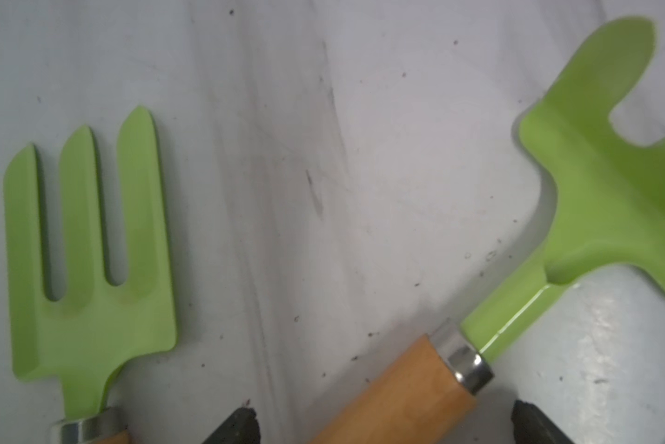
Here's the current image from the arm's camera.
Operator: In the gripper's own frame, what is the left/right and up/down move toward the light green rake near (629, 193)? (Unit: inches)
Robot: 2.8 to the right, 2.3 up
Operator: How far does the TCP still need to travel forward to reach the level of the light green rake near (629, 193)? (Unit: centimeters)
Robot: 2.1
